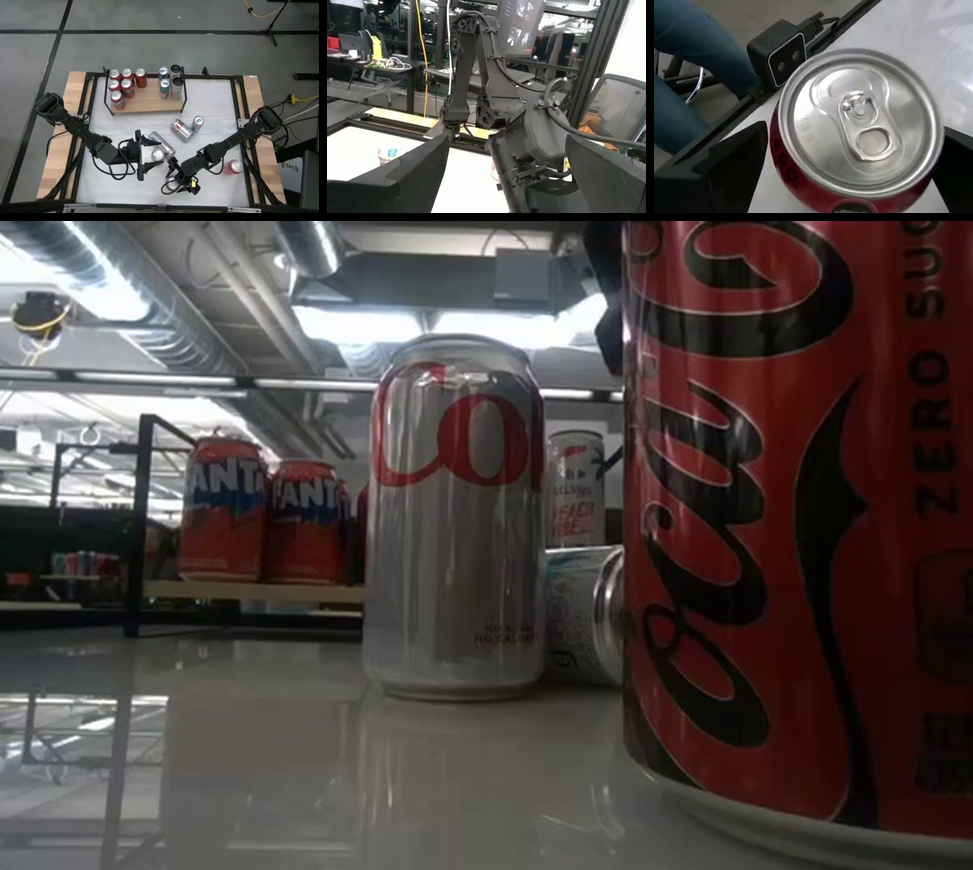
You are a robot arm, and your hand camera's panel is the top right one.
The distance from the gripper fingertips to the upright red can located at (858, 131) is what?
Close to 3cm.
